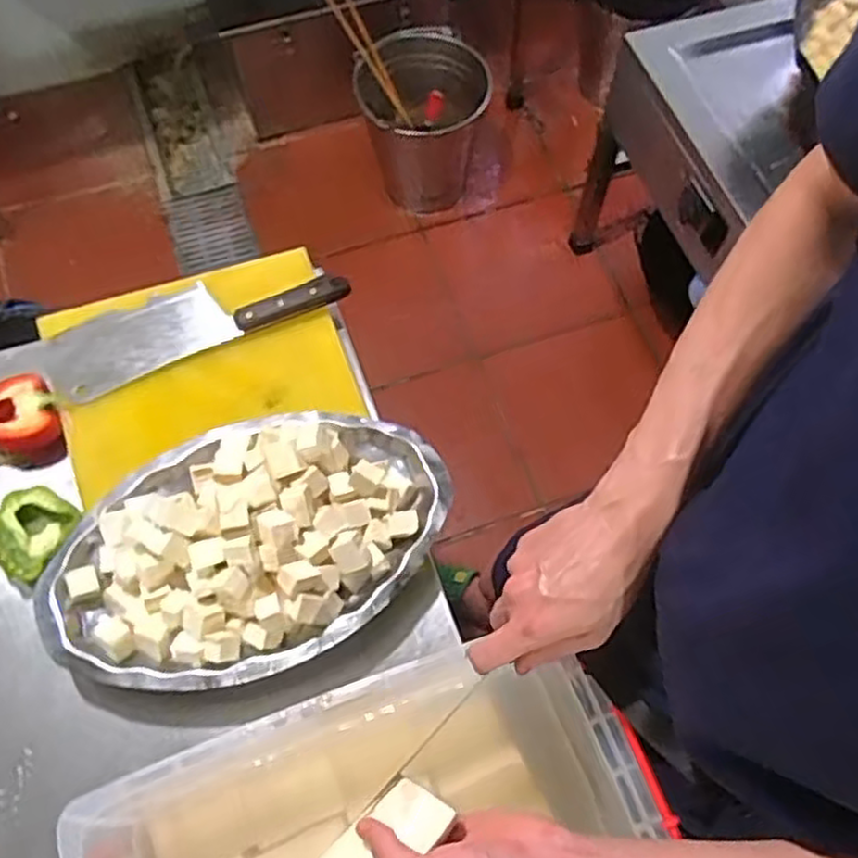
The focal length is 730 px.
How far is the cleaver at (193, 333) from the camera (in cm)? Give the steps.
Edges: (51, 393), (340, 277)
Actual size: about 33.6 cm
Size in the image = sqrt((340 - 51)^2 + (393 - 277)^2) = 311 px
Depth = focal length * actual size / size in the image = 730 * 33.6 / 311 = 78.9 cm
